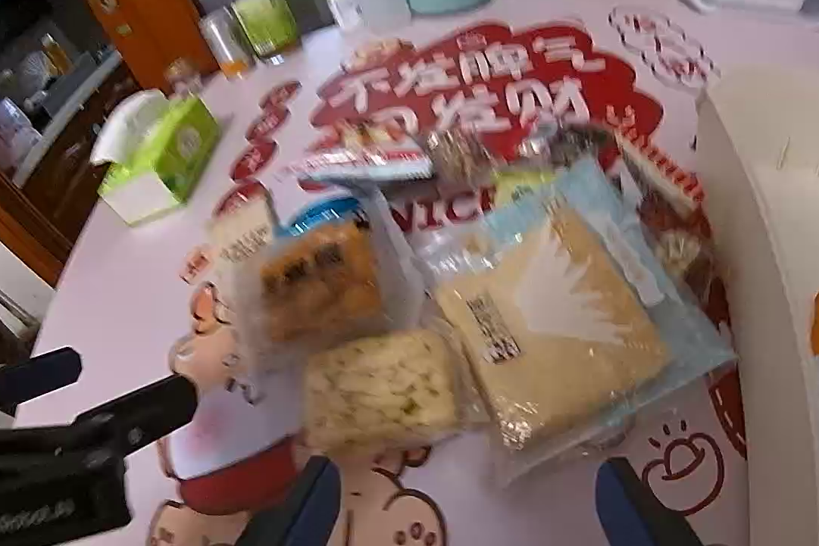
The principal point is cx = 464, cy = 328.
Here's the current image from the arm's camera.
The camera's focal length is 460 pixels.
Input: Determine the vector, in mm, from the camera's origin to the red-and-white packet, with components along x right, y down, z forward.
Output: (-56, -111, 266)
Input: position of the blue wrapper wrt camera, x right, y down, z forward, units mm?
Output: (43, -10, 224)
